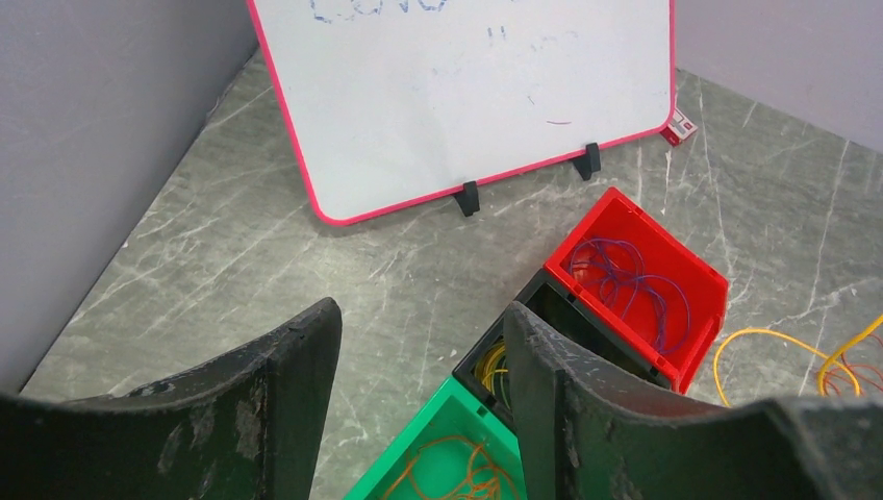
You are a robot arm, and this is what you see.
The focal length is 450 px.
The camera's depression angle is 65°.
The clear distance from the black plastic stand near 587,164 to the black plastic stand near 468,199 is 13.4 cm.
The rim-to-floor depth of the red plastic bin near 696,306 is 7.9 cm.
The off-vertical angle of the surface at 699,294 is 7°.
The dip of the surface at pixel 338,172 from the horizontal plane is 41°.
